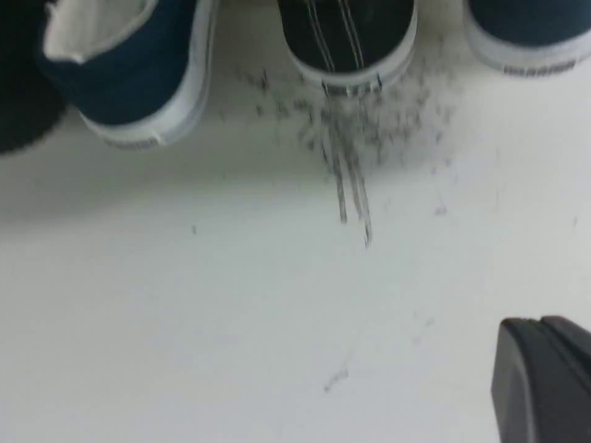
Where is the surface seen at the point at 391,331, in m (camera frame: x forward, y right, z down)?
(0.329, 0.057, 0.065)

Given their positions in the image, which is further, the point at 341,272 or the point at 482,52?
the point at 341,272

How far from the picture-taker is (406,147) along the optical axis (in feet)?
1.204

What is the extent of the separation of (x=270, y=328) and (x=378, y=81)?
162 mm

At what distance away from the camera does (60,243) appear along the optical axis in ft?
1.348

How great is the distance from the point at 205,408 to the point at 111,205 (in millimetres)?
164

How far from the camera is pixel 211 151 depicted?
15.97 inches

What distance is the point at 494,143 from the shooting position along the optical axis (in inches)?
13.87

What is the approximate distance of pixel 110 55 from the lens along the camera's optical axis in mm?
262

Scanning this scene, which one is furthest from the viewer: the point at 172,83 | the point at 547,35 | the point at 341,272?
the point at 341,272

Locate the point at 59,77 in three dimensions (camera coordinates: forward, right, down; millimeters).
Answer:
(266, -110, -67)

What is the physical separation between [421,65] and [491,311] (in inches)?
6.91

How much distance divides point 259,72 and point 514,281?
0.771ft

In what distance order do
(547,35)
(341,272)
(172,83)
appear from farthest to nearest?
(341,272) > (172,83) > (547,35)

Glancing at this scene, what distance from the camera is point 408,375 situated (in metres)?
0.318

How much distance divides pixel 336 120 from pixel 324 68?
0.104 m

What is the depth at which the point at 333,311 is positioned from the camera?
34.2cm

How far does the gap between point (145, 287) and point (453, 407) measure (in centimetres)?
21.1

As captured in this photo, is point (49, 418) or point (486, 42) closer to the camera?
point (486, 42)

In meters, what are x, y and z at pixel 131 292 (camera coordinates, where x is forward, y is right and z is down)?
(0.382, -0.111, 0.048)

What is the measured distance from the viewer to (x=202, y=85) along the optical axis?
320 millimetres

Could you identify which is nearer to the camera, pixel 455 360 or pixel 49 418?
pixel 455 360

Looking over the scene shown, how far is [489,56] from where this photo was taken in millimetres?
275
